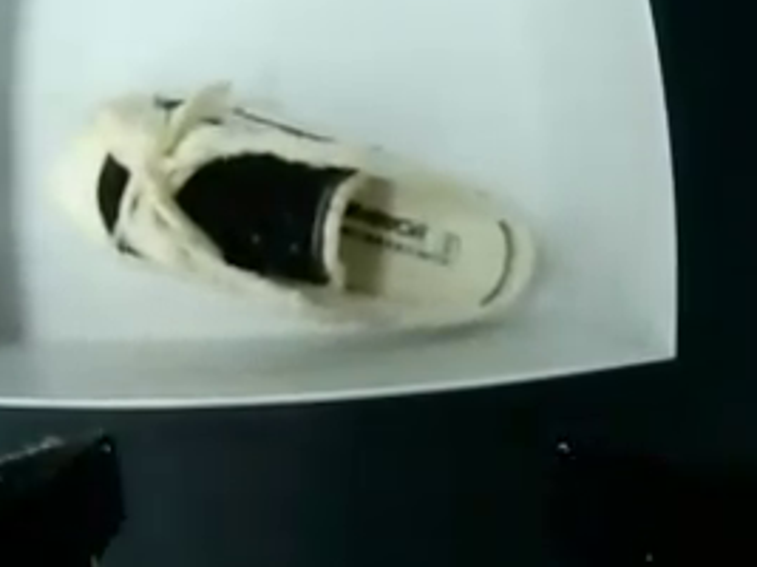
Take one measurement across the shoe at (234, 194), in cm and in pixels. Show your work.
Real size ≈ 24.2 cm
Edge pixels: (81, 133), (511, 305)
Apparent size = sqrt((511 - 81)^2 + (305 - 133)^2) = 463 px
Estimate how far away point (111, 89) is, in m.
0.343
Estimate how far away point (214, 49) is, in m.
0.342
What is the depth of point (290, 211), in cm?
27.1
